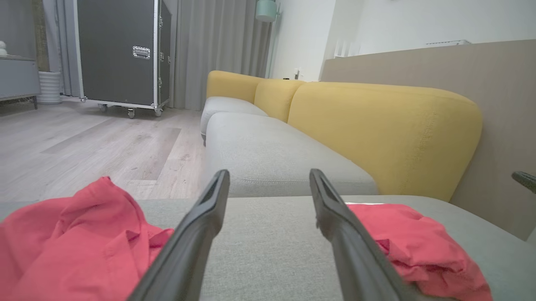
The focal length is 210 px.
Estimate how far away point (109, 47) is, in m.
1.901
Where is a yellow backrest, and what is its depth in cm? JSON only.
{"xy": [404, 130], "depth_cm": 69.9}
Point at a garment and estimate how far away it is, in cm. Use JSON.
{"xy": [430, 260], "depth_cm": 20.6}
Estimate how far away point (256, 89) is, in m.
2.631
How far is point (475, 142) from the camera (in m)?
0.711
